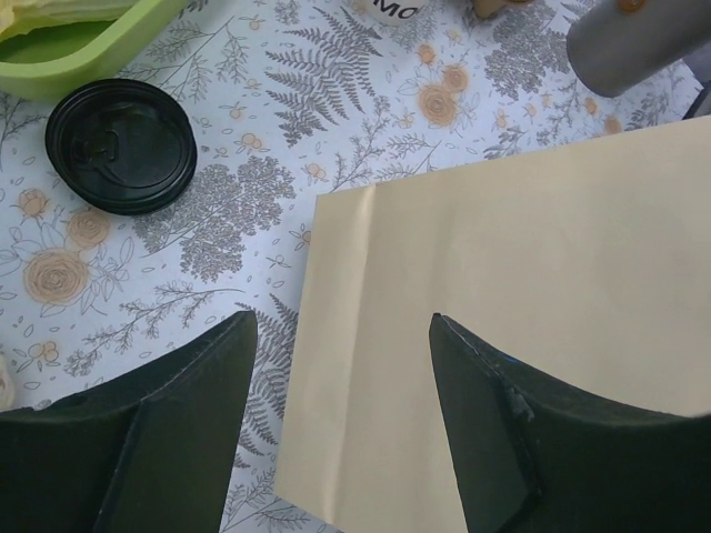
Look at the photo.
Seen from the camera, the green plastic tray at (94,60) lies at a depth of 26.3 cm.
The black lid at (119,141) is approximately 9.2 cm in width.
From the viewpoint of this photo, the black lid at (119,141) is 30.4 cm away.
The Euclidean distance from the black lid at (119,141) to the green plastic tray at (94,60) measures 5.6 cm.
